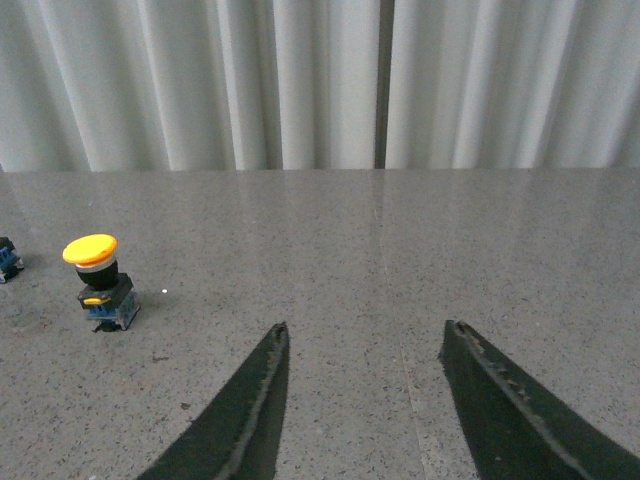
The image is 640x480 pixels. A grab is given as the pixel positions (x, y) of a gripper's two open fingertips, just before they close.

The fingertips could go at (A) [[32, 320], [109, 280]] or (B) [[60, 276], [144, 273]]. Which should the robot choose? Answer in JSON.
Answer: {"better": "B", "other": "finger_hits_object"}

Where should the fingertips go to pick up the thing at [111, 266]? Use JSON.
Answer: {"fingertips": [[59, 289], [138, 265]]}

